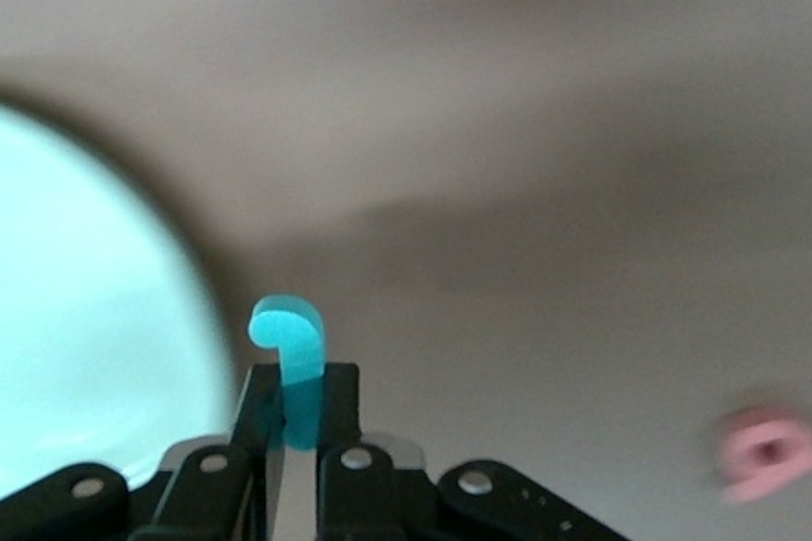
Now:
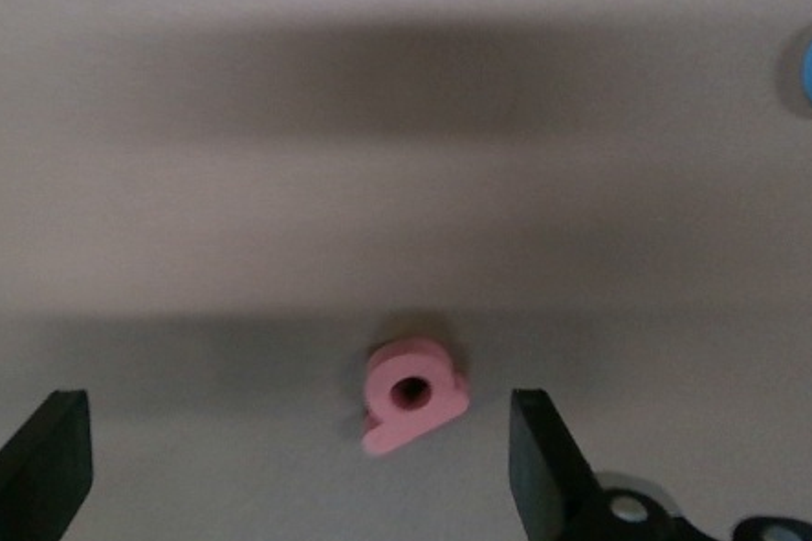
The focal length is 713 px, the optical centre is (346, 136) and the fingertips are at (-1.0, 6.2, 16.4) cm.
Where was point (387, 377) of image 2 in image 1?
[745, 441]
